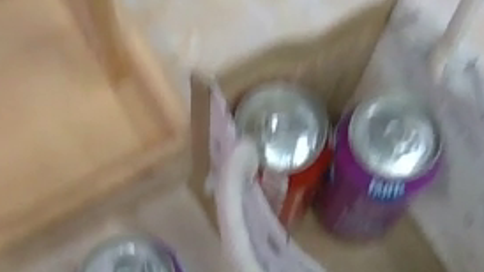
The width of the purple can near column 387, row 140 is 0.06 metres.
The photo places the red can near column 281, row 113 at a depth of 0.40 metres.
